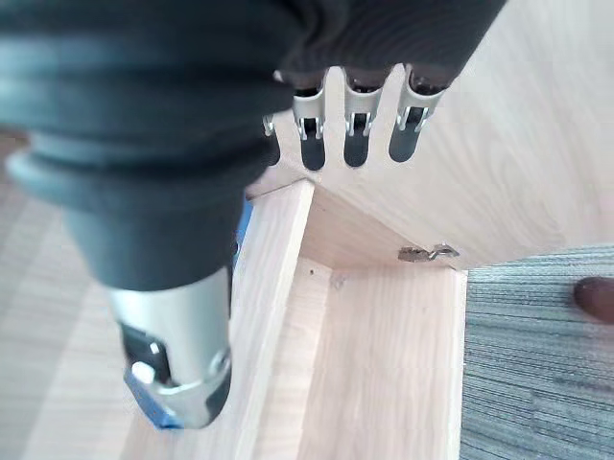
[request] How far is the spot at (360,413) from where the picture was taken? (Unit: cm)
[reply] about 53.5 cm
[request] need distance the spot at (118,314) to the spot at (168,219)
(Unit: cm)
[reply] about 4.3 cm
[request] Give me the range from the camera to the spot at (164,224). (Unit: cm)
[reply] about 6.6 cm
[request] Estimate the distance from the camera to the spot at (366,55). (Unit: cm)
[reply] about 6.8 cm
